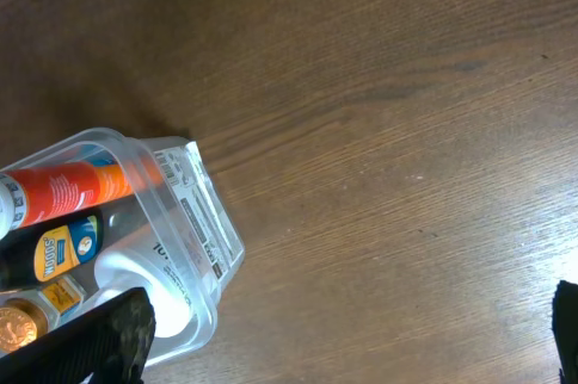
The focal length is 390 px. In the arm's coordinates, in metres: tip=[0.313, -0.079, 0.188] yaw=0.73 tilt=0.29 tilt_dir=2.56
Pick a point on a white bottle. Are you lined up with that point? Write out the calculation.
White bottle: pixel (133, 265)
Spot straight below the gripper: (359, 174)
Gap right in the image ≈ -0.119 m
Gap up in the image ≈ -0.036 m
Image right, in the arm's axes = (cos(yaw), sin(yaw)) = (cos(0.73), sin(0.73)) = (0.745, 0.667)
Image up, in the arm's axes = (-sin(yaw), cos(yaw)) = (-0.667, 0.745)
Move = gap right × image right + gap up × image up = -0.119 × (0.745, 0.667) + (-0.036) × (-0.667, 0.745) = (-0.065, -0.106) m
Goal = tip + move = (0.313, -0.079) + (-0.065, -0.106) = (0.248, -0.185) m
Length of the move = √((-0.065)² + (-0.106)²) = 0.124 m
Lined up (within 0.02 m)? 0.124 ≥ 0.02, so no
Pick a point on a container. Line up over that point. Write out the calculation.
Container: pixel (176, 204)
Spot straight below the gripper: (359, 174)
Gap right in the image ≈ -0.104 m
Gap up in the image ≈ -0.006 m
Image right, in the arm's axes = (cos(yaw), sin(yaw)) = (cos(0.73), sin(0.73)) = (0.745, 0.667)
Image up, in the arm's axes = (-sin(yaw), cos(yaw)) = (-0.667, 0.745)
Move = gap right × image right + gap up × image up = -0.104 × (0.745, 0.667) + (-0.006) × (-0.667, 0.745) = (-0.073, -0.074) m
Goal = tip + move = (0.313, -0.079) + (-0.073, -0.074) = (0.240, -0.153) m
Length of the move = √((-0.073)² + (-0.074)²) = 0.104 m
Lined up before the move (within 0.02 m)? 0.104 ≥ 0.02, so no
